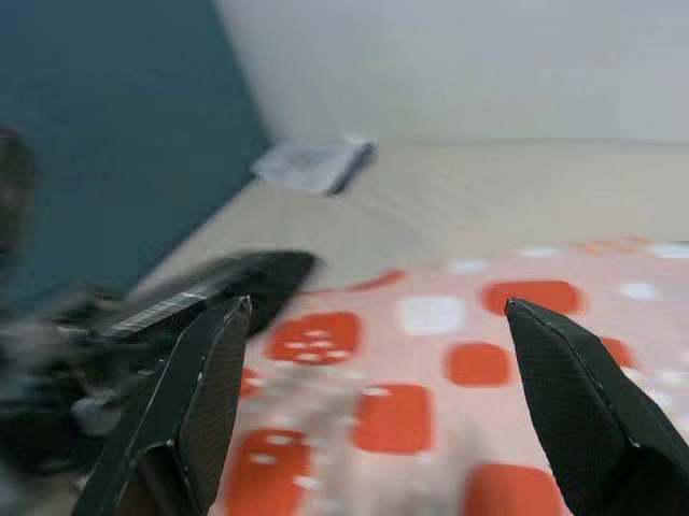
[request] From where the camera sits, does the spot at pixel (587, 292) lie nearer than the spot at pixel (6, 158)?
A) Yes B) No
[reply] B
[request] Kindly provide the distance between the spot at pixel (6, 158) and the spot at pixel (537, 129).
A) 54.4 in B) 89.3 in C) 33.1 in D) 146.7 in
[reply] C
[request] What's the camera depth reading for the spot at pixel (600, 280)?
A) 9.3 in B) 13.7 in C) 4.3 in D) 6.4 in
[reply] B
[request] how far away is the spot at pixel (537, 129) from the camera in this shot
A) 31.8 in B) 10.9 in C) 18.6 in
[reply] A
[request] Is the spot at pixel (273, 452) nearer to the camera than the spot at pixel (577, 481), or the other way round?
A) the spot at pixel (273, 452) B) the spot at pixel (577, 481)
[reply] B
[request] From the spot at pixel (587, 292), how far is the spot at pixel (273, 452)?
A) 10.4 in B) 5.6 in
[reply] A
